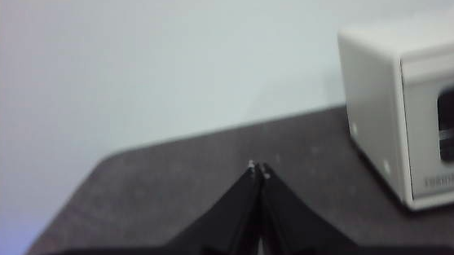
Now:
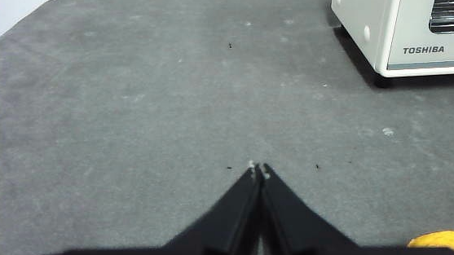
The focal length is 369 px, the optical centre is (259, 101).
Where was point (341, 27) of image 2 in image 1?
[363, 152]
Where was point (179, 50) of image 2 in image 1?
hidden
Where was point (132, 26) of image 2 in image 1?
[175, 177]
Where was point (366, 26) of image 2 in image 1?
[385, 160]
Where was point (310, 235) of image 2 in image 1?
on the gripper
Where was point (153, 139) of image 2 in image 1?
out of view
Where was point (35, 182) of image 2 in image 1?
out of view
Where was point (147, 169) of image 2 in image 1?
out of view
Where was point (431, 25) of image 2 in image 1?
[443, 158]
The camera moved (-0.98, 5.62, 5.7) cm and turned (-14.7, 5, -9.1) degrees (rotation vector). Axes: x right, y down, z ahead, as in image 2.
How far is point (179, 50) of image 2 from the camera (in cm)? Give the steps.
Same point in image 1: hidden, so can't triangulate
Depth by eye ≈ 49.6 cm
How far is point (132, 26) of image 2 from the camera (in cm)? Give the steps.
Same point in image 1: (175, 177)
Lens distortion: small
Corrected for the turn = (175, 177) rotated by (14.7, -5, 9.1) degrees = (138, 65)
Parallax in y = 65 − 26 = 39 px
Pixels from centre = 65 − 101 = -36 px
Depth = (focal length × move down − pixels from centre × move ahead) / parallax = (369 × 5.62 − (-36) × 5.7) / 39 = (2073.78 − (-205.2)) / 39 = 2278.98 / 39 = 58.4 cm
